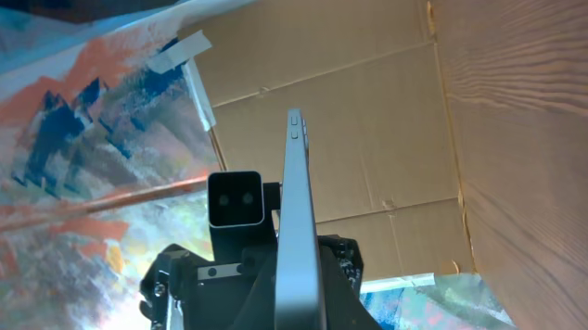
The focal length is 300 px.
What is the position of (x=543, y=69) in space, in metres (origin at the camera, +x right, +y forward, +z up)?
(0.269, 0.324, 0.102)

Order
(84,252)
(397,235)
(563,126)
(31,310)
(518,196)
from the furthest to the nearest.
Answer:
(31,310)
(84,252)
(397,235)
(518,196)
(563,126)

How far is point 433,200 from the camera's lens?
765 mm

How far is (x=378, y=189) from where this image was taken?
0.783 metres

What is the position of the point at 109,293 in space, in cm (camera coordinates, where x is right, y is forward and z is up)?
(-64.7, 104.1, -45.1)

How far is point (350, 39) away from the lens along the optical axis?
2.301ft

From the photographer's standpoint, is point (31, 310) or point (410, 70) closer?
point (410, 70)

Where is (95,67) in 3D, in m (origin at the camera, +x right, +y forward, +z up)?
(-0.557, 0.830, 0.275)

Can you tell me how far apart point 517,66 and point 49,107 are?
114.1cm

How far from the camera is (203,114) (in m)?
0.809

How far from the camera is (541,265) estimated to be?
0.430 m

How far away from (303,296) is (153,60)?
2.879 ft

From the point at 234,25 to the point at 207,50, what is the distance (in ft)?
0.309

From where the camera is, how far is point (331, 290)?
0.234 feet

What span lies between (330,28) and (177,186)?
60.2cm

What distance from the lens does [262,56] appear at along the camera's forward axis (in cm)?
74.4

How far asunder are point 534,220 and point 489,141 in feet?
0.482

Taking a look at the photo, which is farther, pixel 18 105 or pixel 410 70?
pixel 18 105

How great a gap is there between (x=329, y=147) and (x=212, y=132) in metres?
0.318

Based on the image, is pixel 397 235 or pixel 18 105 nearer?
pixel 397 235

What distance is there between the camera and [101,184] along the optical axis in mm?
928

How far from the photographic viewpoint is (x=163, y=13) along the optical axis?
760 mm

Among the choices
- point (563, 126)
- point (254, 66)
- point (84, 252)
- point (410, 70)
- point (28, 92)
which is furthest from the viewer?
point (84, 252)
